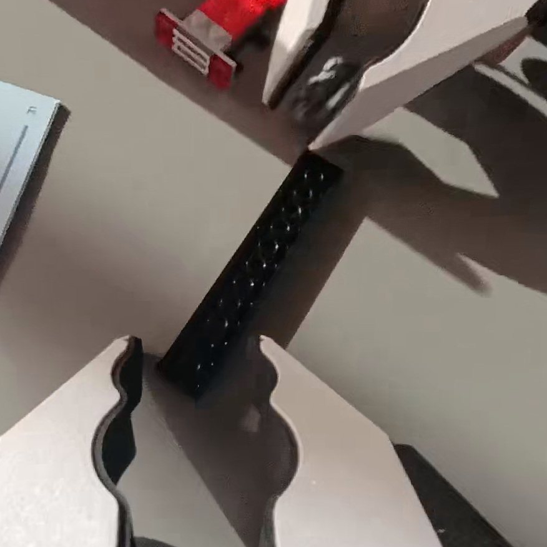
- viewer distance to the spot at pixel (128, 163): 178 mm
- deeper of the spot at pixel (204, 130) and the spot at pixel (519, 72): the spot at pixel (519, 72)
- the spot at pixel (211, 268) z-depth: 168 mm
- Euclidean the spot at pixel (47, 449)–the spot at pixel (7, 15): 170 mm
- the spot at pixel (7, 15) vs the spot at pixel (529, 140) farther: the spot at pixel (529, 140)
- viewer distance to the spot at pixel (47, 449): 82 mm
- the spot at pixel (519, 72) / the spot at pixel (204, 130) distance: 133 mm
